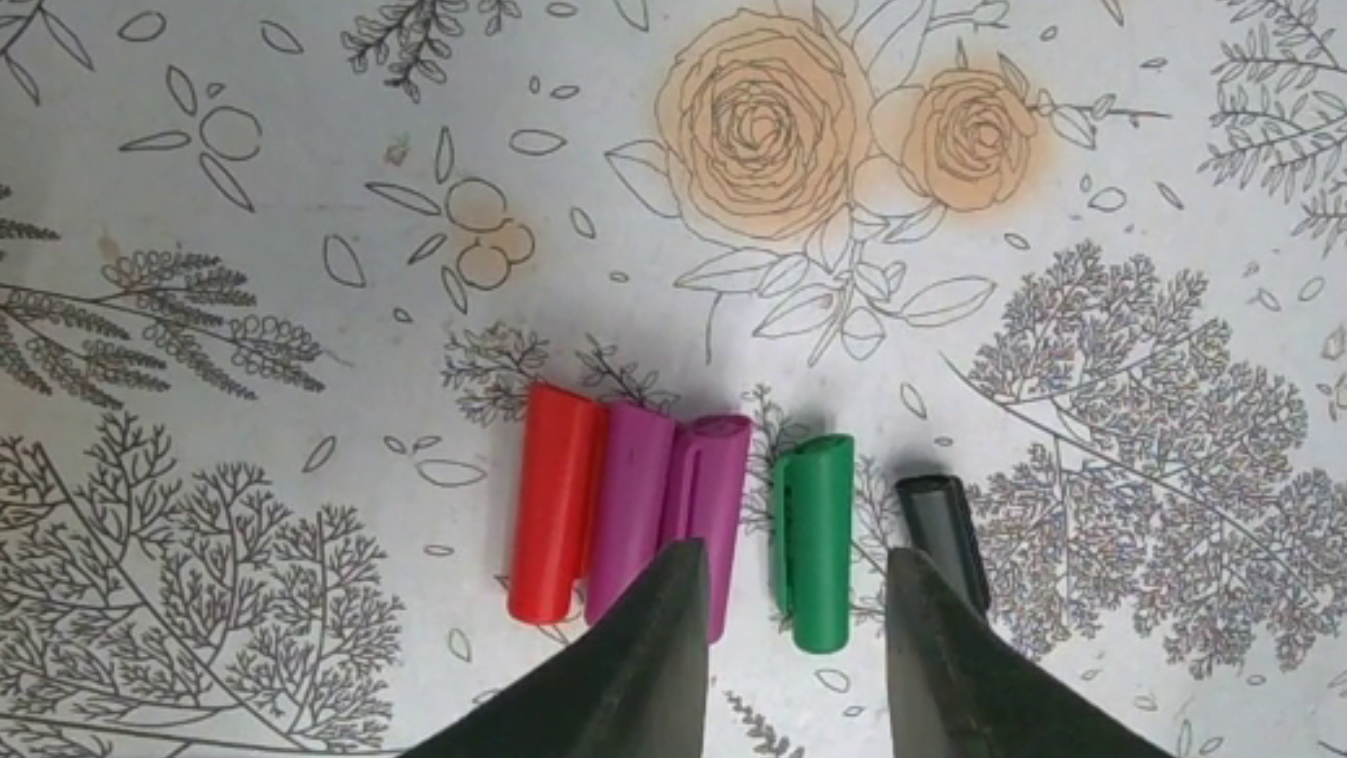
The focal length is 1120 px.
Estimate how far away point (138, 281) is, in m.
0.17
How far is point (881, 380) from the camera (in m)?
0.21
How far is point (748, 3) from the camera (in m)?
0.19
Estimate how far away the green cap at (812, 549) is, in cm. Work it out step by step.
Actual span ~ 4.2 cm
Endpoints: (812, 437), (812, 652)
Apparent span = 652 - 437 = 215 px
Distance = focal length * actual span / apparent span = 1120 * 4.2 / 215 = 21.9 cm
